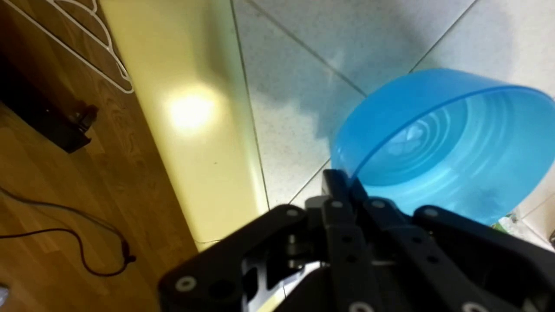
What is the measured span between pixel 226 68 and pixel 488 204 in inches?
6.94

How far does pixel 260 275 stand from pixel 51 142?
48.37 inches

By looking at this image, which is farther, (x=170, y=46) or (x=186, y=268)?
(x=170, y=46)

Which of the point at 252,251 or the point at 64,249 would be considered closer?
the point at 252,251

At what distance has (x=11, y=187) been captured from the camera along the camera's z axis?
112.0cm

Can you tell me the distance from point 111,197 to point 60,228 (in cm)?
25.0

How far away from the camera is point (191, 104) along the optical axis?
162 millimetres

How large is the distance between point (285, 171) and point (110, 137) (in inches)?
42.74

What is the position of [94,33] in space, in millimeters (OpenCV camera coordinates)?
(-538, -360, 924)

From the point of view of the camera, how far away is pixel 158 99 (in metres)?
0.157

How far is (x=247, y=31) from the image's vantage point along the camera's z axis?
150 mm

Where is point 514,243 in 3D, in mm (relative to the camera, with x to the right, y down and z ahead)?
(76, 28, 103)

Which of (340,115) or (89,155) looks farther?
(89,155)

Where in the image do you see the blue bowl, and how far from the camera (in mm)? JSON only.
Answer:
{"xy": [442, 147], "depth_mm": 207}

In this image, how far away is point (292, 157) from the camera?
197 millimetres

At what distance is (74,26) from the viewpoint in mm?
904

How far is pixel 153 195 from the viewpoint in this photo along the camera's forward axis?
128.3 centimetres

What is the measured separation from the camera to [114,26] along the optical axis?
136 millimetres
